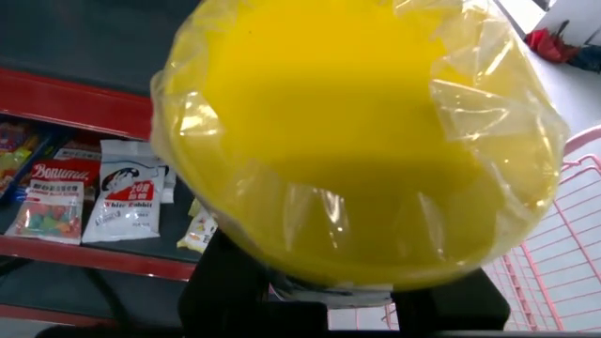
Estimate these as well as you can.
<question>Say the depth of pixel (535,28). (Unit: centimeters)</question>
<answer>284.6 centimeters</answer>
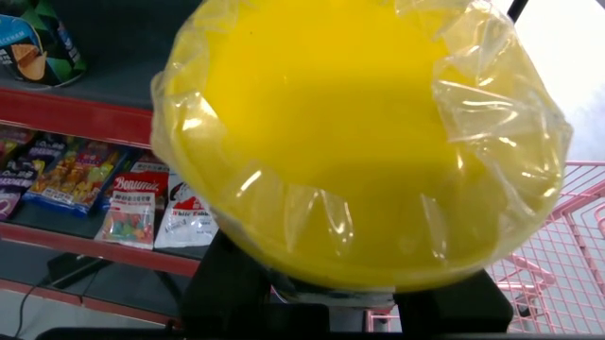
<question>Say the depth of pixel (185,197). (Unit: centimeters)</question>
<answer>67.7 centimeters</answer>
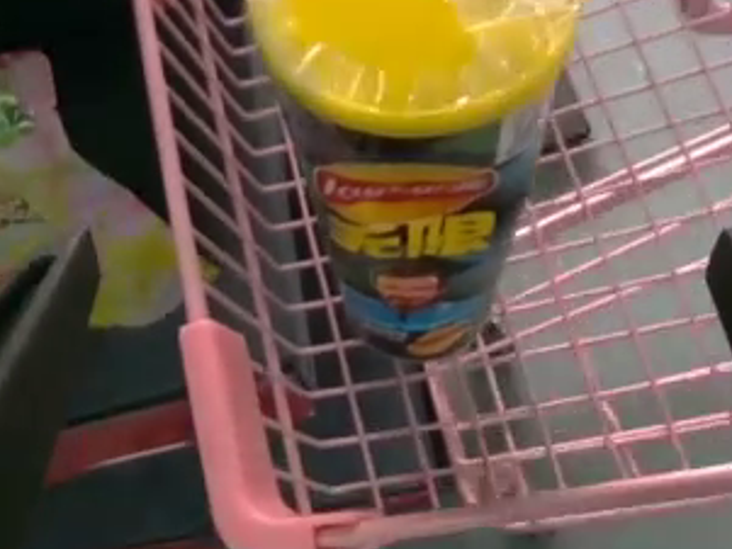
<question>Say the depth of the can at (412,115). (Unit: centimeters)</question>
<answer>15.8 centimeters</answer>
